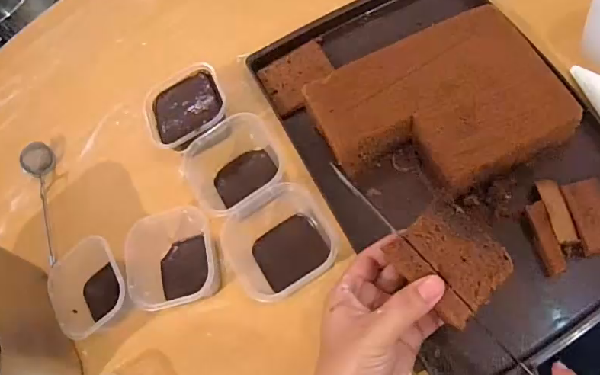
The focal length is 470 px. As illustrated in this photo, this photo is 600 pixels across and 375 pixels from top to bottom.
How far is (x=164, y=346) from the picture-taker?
0.382 meters

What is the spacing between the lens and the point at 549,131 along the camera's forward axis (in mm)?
317

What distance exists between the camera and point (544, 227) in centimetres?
32.1

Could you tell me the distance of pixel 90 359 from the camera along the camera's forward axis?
39.6cm

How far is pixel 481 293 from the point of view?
24.7 centimetres

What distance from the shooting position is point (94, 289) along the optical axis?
0.415 meters

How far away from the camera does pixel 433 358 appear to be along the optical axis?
1.033ft

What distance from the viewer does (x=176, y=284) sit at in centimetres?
40.2
